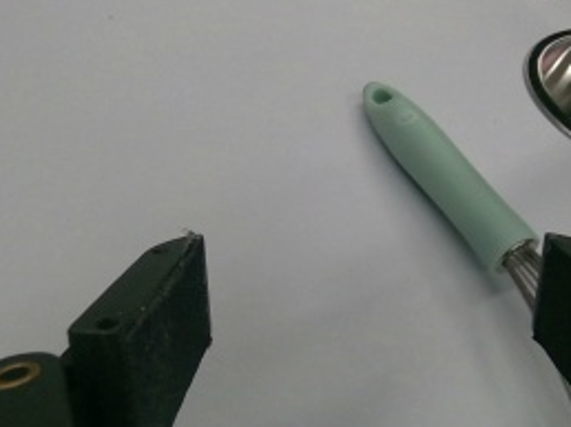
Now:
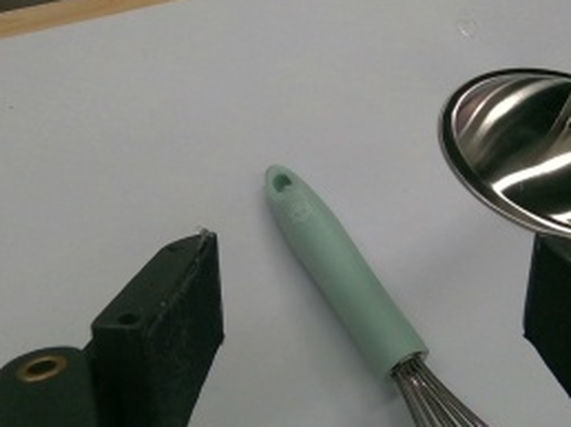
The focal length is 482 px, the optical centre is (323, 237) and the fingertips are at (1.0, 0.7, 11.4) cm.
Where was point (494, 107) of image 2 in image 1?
out of view
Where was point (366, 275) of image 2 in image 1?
[470, 173]
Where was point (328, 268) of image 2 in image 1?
[434, 167]
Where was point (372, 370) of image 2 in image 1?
[478, 260]
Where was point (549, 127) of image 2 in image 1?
out of view
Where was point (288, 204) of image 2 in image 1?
[392, 112]
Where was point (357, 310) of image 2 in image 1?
[463, 204]
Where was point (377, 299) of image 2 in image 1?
[484, 194]
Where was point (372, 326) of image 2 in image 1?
[480, 217]
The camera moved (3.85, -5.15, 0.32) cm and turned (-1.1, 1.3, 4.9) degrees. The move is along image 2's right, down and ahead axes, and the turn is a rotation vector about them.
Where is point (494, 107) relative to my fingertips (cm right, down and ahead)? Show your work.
Match in image 1: out of view, so can't triangulate
Depth by eye: about 29.8 cm
Right of the camera = (x - centre x) * depth / focal length = (494 - 323) * 29.8 / 482 = 10.6 cm
Down from the camera = (y - centre y) * depth / focal length = (107 - 237) * 29.8 / 482 = -8.0 cm
Offset = (right, down, depth) - fingertips = (10.6, -8.0, 29.8) - (1.0, 0.7, 11.4) = (9.6, -8.7, 18.4) cm
Would closing now pinch that exact spot? no
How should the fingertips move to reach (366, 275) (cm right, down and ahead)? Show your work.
Match in image 1: (470, 173)
Lens distortion: small
Without the rotation = (470, 173) rotated by (1.1, -1.3, -4.9) degrees = (452, 152)
Disparity in y = 152 - 275 = -123 px
Pixels from centre = 152 - 237 = -85 px
Depth = (focal length * move down - pixels from centre * move ahead) / disparity = (482 * (-5.15) - (-85) * 0.32) / (-123) = (-2482.3 - (-27.2)) / (-123) = -2455.1 / (-123) = 20.0 cm
Right of the camera = (x - centre x) * depth / focal length = (366 - 323) * 20.0 / 482 = 1.8 cm
Down from the camera = (y - centre y) * depth / focal length = (275 - 237) * 20.0 / 482 = 1.6 cm
Offset = (right, down, depth) - fingertips = (1.8, 1.6, 20.0) - (1.0, 0.7, 11.4) = (0.8, 0.9, 8.6) cm
Would closing now pinch that exact spot? no
